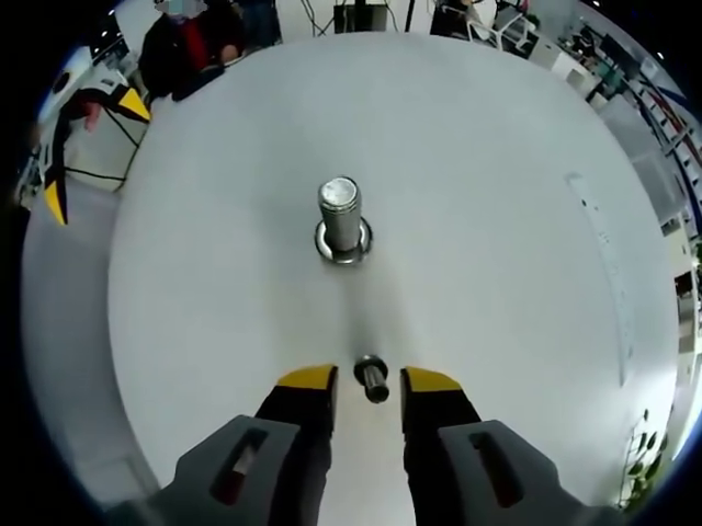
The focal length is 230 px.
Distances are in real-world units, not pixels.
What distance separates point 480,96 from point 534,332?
298 millimetres

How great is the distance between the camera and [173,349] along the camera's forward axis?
13.5 cm

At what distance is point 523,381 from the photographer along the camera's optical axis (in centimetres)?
13.1

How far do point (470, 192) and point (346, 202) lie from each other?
0.132 meters

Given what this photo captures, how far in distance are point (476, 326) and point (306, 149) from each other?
0.646 feet

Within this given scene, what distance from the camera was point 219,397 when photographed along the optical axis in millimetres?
127

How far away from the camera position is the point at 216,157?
7.26 inches

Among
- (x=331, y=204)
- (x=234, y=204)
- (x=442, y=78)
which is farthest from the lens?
(x=442, y=78)

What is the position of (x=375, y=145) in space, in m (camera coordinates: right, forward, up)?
(0.015, 0.185, 0.108)

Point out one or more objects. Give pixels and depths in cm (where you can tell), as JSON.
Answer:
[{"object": "small bolt", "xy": [372, 378]}, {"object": "large bolt", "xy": [342, 219], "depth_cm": 10.3}]

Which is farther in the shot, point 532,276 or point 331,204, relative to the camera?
point 532,276

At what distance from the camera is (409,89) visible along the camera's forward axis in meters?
0.215

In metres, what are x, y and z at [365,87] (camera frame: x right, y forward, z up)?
(0.008, 0.214, 0.214)

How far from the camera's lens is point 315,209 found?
0.166m

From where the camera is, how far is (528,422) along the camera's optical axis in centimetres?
12.0

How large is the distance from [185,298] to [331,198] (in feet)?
0.479

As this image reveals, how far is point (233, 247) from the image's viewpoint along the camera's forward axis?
15.8 centimetres

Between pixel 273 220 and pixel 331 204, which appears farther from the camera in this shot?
pixel 273 220
